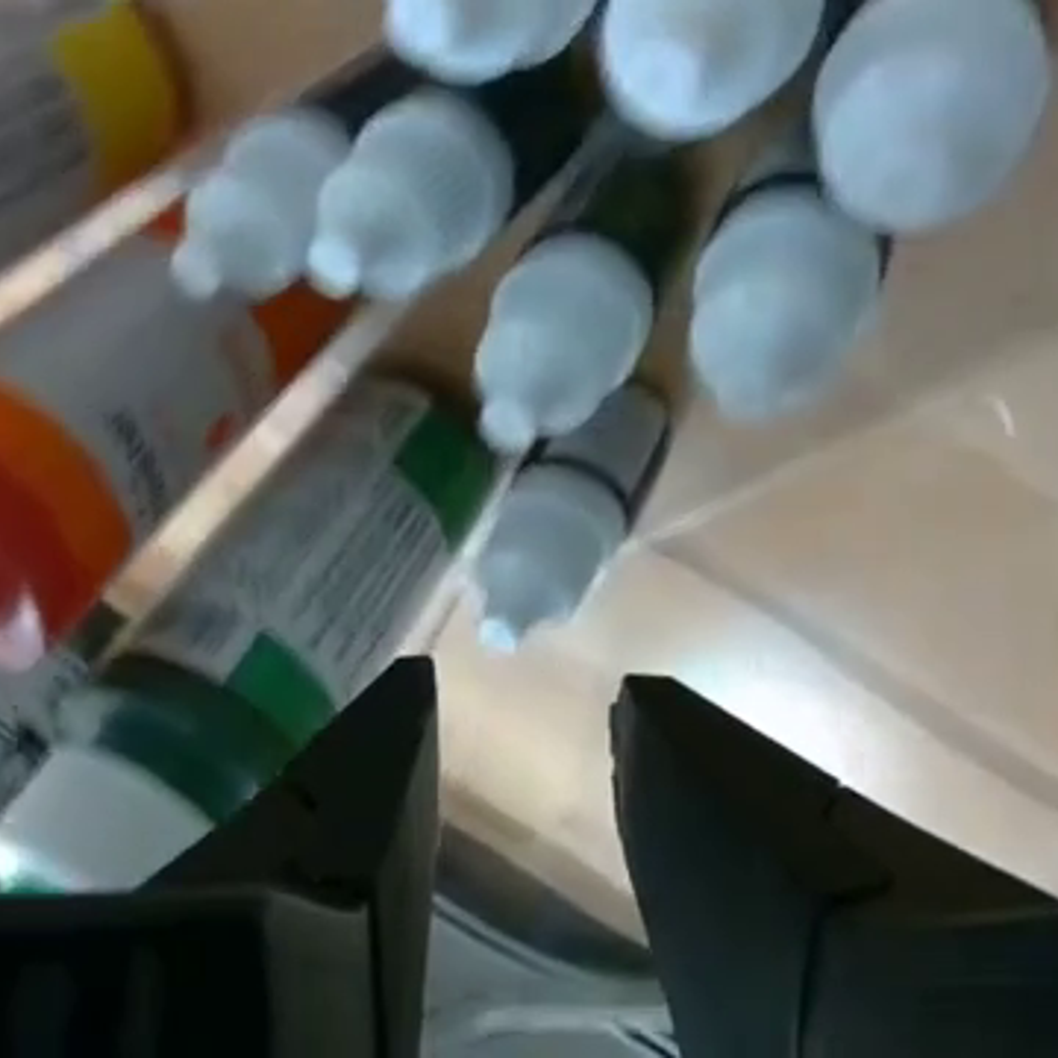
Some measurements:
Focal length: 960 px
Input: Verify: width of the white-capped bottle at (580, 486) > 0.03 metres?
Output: Nope.
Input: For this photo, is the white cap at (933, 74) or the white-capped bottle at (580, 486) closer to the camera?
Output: white cap
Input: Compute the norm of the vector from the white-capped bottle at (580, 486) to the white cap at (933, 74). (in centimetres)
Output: 6.5
